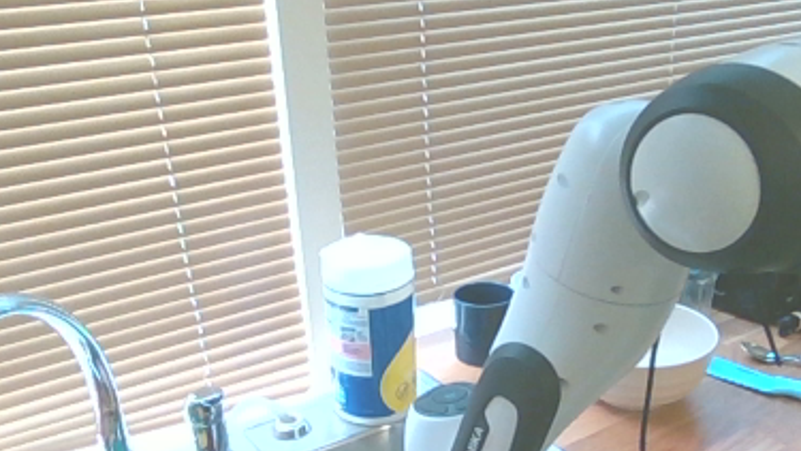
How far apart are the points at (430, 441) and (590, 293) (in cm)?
24.2
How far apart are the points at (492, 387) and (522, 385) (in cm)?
2.5
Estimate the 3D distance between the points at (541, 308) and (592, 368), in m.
0.053
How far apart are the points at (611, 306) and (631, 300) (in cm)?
1.3
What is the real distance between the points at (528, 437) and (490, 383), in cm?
4.5
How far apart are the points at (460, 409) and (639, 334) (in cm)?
20.6
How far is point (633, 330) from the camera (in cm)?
57.0
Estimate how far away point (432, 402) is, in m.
0.750
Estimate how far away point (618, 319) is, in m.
0.563
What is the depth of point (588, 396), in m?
0.585
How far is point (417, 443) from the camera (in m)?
0.747
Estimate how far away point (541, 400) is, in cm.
57.1
